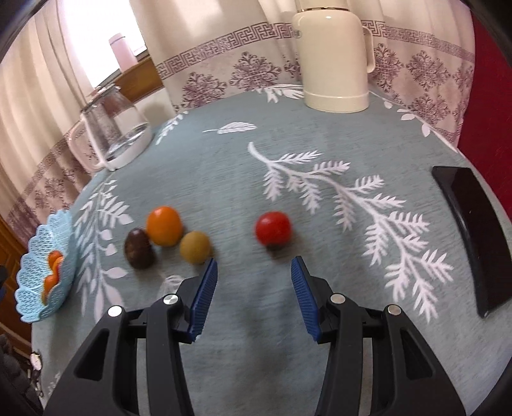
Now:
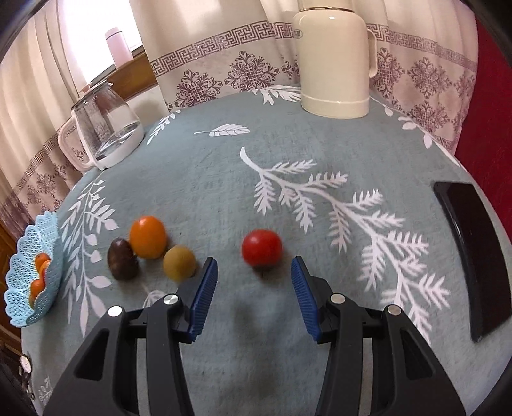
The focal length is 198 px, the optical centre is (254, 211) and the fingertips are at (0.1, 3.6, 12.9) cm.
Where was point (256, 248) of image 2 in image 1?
[268, 228]
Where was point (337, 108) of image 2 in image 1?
[338, 102]
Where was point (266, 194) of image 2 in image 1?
[275, 183]
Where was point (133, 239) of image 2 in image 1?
[150, 228]
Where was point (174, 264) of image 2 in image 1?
[191, 248]
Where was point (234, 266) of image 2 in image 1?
[247, 247]
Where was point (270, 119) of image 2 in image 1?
[275, 115]
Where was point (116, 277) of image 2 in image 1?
[133, 265]
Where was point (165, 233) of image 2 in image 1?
[181, 222]
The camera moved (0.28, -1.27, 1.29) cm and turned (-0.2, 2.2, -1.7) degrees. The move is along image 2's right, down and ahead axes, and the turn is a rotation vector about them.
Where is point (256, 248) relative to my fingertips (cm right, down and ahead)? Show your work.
In image 1: (268, 228)
Lens distortion: small
With the camera's turn undone = (268, 228) rotated by (0.2, -2.2, 1.7) degrees = (260, 228)
Disparity in y = 228 - 248 = -20 px
Pixels from centre = 228 - 211 = 17 px
Depth = (focal length * move down - pixels from centre * move ahead) / disparity = (198 * (-1.27) - 17 * 1.29) / (-20) = (-251.46 - 21.93) / (-20) = -273.39 / (-20) = 13.7 cm
Right of the camera = (x - centre x) * depth / focal length = (256 - 254) * 13.7 / 198 = 0.1 cm
Down from the camera = (y - centre y) * depth / focal length = (248 - 211) * 13.7 / 198 = 2.6 cm
From the fingertips = (right, down, depth) - fingertips = (0.1, 2.6, 13.7) - (0.1, 3.6, 12.9) = (0.0, -1.0, 0.8) cm
Between the fingers? maybe
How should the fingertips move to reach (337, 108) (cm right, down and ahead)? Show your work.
In image 1: (338, 102)
Lens distortion: too large to triangulate
Estimated depth ≈ 25.5 cm
Right of the camera ≈ 12.9 cm
Down from the camera ≈ -15.9 cm
From the fingertips = (right, down, depth) - fingertips = (12.9, -15.9, 25.5) - (0.1, 3.6, 12.9) = (12.8, -19.5, 12.6) cm
Between the fingers? no
